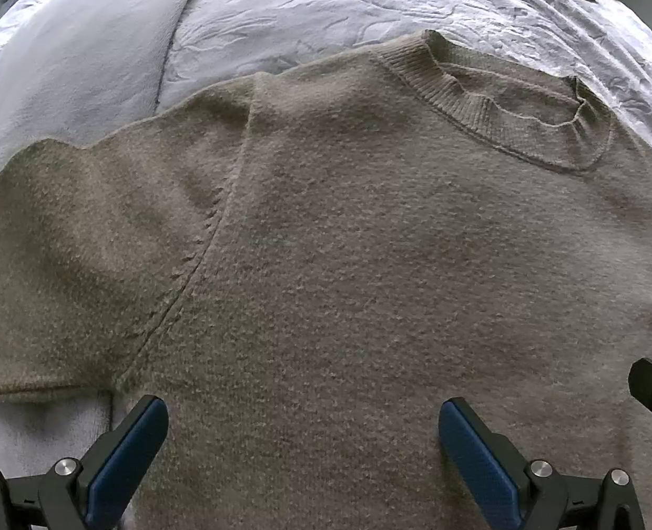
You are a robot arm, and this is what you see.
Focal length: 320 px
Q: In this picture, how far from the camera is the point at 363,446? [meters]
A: 0.098
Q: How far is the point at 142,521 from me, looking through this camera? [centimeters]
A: 8.4
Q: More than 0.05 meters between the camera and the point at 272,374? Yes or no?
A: Yes
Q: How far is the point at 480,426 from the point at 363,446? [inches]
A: 1.6
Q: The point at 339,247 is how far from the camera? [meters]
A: 0.119
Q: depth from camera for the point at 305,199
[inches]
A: 4.8
